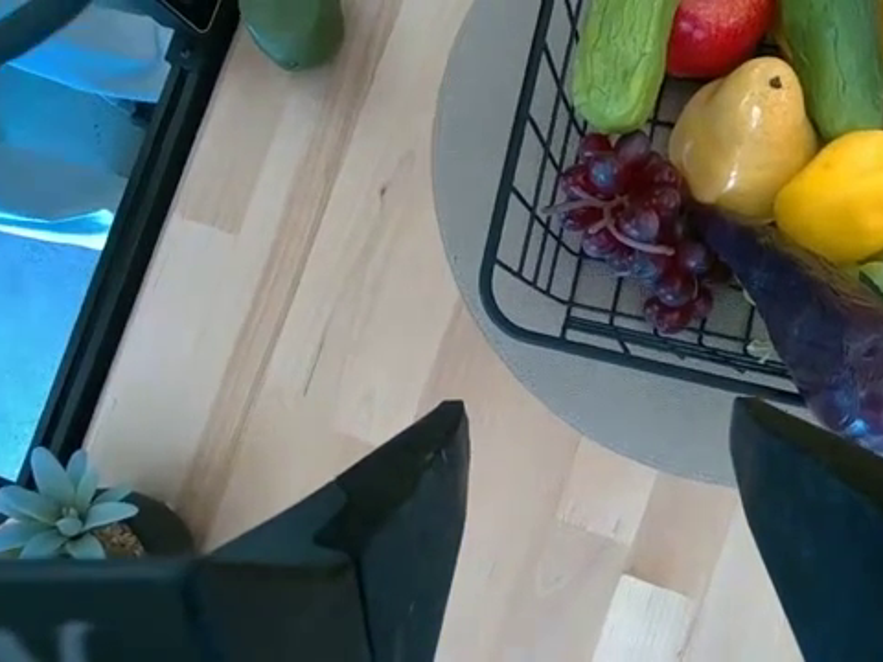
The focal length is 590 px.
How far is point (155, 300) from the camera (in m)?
0.363
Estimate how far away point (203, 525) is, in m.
0.348
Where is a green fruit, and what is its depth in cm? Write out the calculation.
Pixel: (619, 76)
Opposite edges: (576, 54), (665, 70)
Span in pixels = √((665 - 576)² + (70 - 54)²) = 90 px
Actual span ≈ 4.0 cm
Depth = focal length × actual span / span in pixels = 590 × 4.0 / 90 = 26.2 cm
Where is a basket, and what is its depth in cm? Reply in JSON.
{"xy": [561, 304], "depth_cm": 34.4}
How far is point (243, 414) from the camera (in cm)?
35.3
